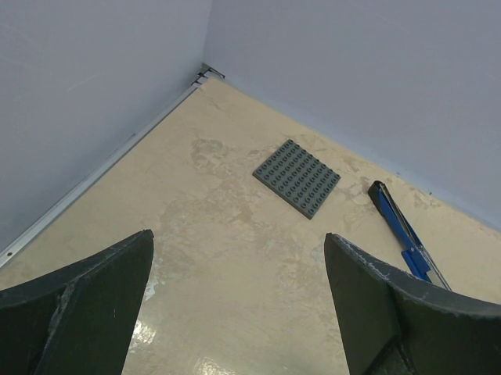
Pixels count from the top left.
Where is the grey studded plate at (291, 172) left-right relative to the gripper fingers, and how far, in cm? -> right 7.6
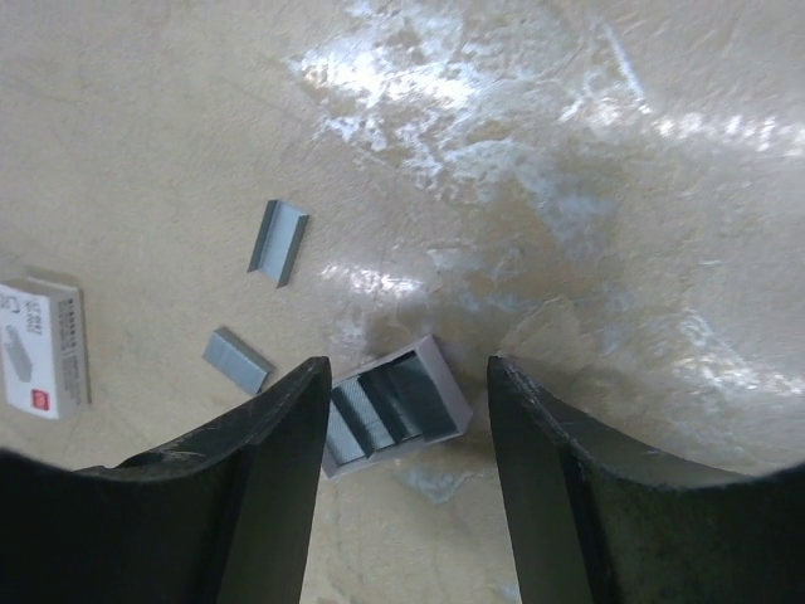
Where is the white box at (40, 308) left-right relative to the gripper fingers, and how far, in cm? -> left 14.4
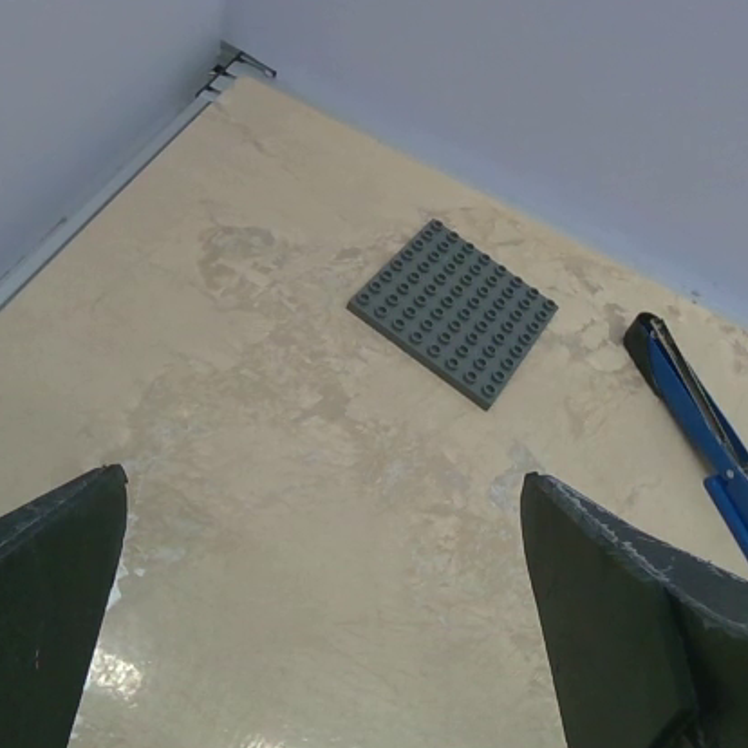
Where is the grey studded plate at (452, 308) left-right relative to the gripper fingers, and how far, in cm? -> right 8.0
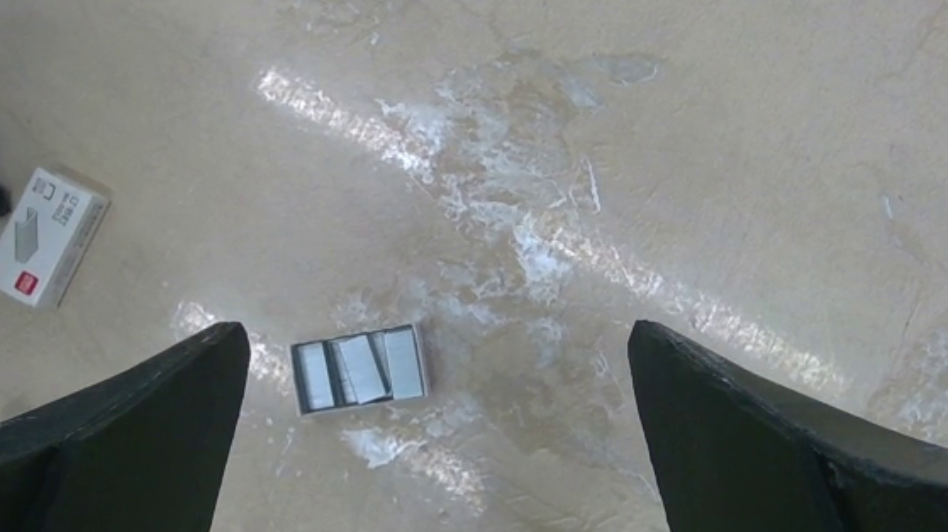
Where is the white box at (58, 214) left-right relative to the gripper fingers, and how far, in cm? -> left 16.3
